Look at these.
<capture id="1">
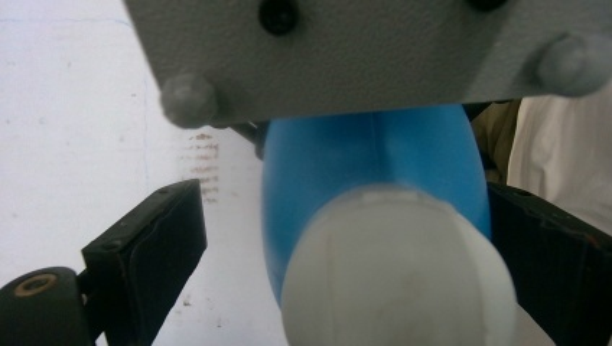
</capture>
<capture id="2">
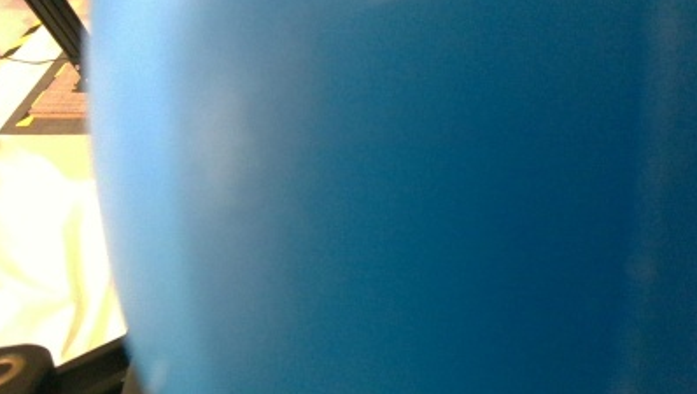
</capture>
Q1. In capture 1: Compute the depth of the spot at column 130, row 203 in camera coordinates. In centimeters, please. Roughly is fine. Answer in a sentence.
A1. The camera is 33 cm from the spot at column 130, row 203.

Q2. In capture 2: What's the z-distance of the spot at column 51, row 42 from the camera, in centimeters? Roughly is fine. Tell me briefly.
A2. Roughly 166 cm from the viewpoint.

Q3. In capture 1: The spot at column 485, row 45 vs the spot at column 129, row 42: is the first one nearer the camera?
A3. Yes

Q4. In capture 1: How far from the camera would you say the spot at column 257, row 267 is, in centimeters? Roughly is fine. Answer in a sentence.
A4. I'd estimate 33 cm.

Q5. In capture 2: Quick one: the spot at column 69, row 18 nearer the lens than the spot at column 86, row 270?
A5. No

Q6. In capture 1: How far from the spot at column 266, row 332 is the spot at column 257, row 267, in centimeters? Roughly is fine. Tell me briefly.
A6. Just about 7 cm.

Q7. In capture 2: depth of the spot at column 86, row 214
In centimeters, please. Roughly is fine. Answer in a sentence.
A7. I'd say 33 cm.

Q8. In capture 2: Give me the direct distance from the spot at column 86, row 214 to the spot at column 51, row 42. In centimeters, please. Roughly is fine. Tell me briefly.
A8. 185 cm

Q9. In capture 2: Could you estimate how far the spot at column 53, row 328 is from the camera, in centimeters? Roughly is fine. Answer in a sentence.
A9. Its depth is about 27 cm.

